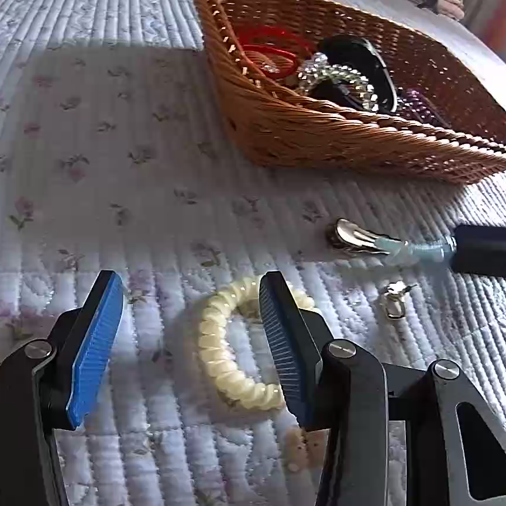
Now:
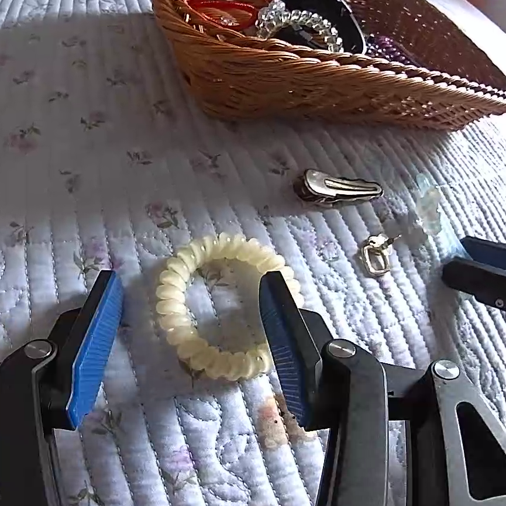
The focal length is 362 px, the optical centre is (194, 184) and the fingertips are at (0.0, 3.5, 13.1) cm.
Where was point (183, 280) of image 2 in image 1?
[224, 316]
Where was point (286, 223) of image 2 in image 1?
[316, 268]
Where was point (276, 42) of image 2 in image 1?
[324, 103]
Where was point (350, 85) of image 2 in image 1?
[384, 144]
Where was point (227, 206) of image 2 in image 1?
[265, 249]
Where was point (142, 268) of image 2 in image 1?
[186, 303]
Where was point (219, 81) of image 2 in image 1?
[267, 132]
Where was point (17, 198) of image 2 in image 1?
[66, 224]
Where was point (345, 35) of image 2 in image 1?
[379, 91]
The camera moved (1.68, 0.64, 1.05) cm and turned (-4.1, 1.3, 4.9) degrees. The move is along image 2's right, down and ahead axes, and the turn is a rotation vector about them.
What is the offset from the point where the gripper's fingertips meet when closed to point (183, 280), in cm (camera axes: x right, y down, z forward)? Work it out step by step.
In image 1: (224, 316)
Lens distortion: small
Corrected for the turn = (224, 316) rotated by (4.1, -1.3, -4.9) degrees = (225, 285)
Parallax in x = 225 − 183 = 42 px
Pixels from centre = 225 − 194 = 31 px
Depth = (focal length × move right − pixels from centre × move ahead) ÷ parallax = (362 × 1.68 − 31 × 1.05) ÷ 42 = (608.16 − 32.55) ÷ 42 = 575.61 ÷ 42 = 13.7 cm
Right of the camera = (x − centre x) × depth ÷ focal length = (183 − 194) × 13.7 ÷ 362 = -0.4 cm
Down from the camera = (y − centre y) × depth ÷ focal length = (280 − 184) × 13.7 ÷ 362 = 3.6 cm
Offset = (right, down, depth) − fingertips = (-0.4, 3.6, 13.7) − (0.0, 3.5, 13.1) = (-0.4, 0.1, 0.6) cm
If I closed now, would that point be between the fingertips? maybe
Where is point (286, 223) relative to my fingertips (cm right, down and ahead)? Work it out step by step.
In image 1: (316, 268)
Lens distortion: too large to triangulate
Depth ≈ 15.7 cm
Right of the camera = (x − centre x) × depth ÷ focal length = (286 − 194) × 15.7 ÷ 362 = 4.0 cm
Down from the camera = (y − centre y) × depth ÷ focal length = (223 − 184) × 15.7 ÷ 362 = 1.7 cm
Offset = (right, down, depth) − fingertips = (4.0, 1.7, 15.7) − (0.0, 3.5, 13.1) = (4.0, -1.8, 2.6) cm
If I closed now, would that point be between the fingertips? no
